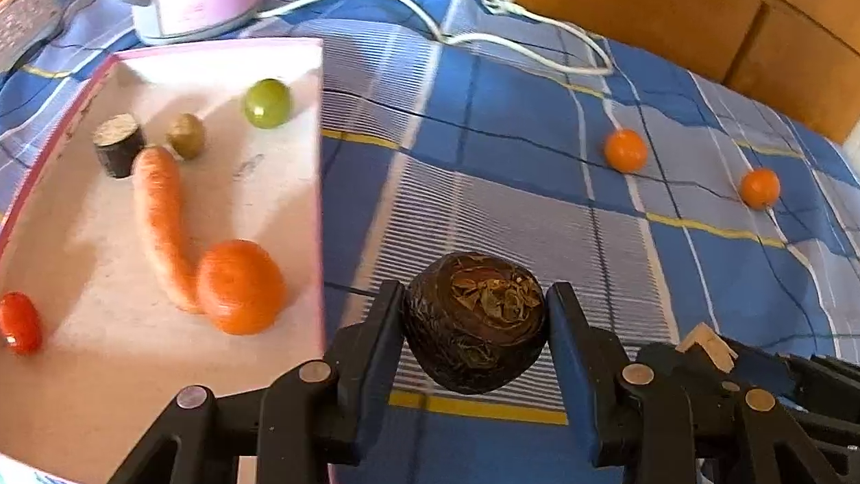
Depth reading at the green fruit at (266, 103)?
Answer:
about 23.2 cm
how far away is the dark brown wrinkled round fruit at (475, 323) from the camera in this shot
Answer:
about 10.2 cm
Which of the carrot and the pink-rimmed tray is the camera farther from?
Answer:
the carrot
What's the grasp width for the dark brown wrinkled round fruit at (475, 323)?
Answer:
about 3.9 cm
